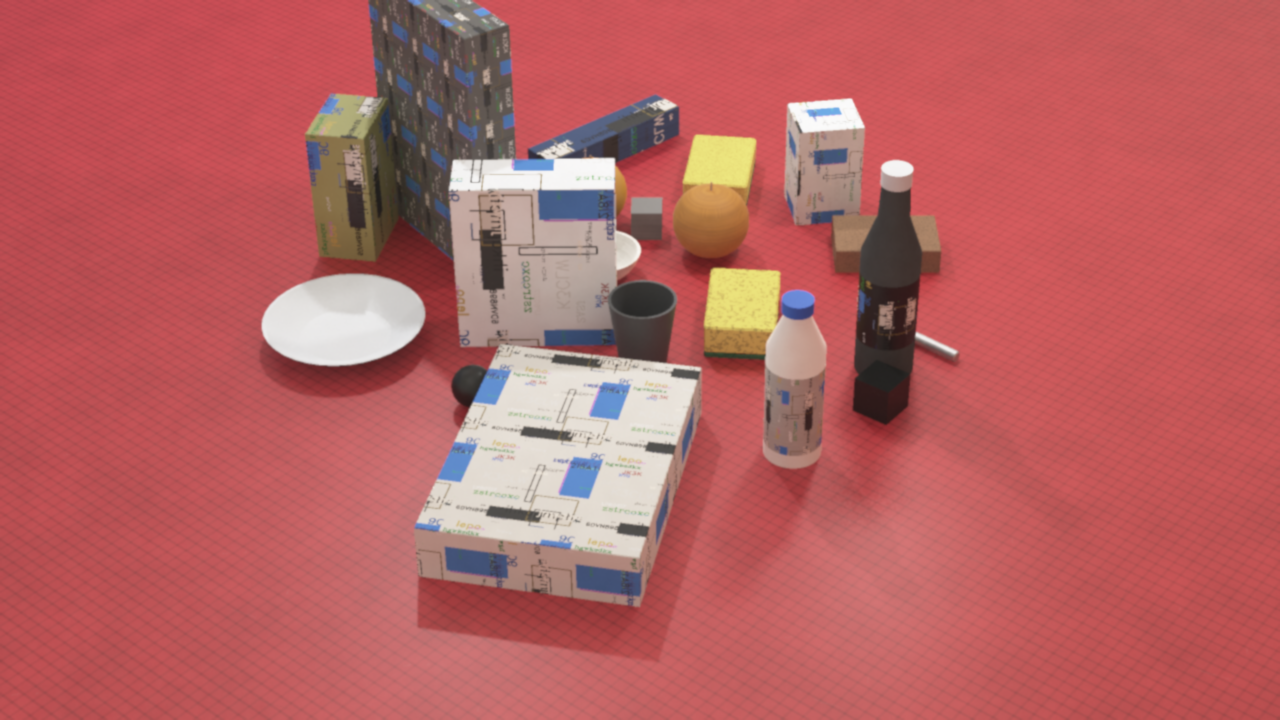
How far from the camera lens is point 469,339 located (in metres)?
2.139

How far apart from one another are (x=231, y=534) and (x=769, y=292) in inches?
24.07

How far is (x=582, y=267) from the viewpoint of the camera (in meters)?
2.088

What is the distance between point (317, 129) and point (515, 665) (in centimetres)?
71.3

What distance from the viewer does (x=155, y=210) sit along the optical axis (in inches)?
93.38

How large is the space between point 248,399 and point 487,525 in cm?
37.5

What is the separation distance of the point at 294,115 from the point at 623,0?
0.510 m

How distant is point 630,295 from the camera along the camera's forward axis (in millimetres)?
2107

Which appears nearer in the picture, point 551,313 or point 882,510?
point 882,510

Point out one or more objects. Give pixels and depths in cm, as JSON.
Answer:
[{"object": "box", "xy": [534, 251], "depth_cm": 207.7}]

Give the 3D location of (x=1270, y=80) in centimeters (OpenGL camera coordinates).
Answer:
(78.9, 35.0, -260.0)

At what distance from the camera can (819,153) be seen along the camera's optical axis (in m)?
2.280

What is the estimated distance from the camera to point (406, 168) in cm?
229.4

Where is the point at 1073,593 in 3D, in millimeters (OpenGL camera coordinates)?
(382, -206, -1828)

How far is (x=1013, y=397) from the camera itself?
2.064 meters

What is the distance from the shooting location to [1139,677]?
5.714 feet

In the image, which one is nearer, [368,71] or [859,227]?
[859,227]

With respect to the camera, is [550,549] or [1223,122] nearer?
[550,549]
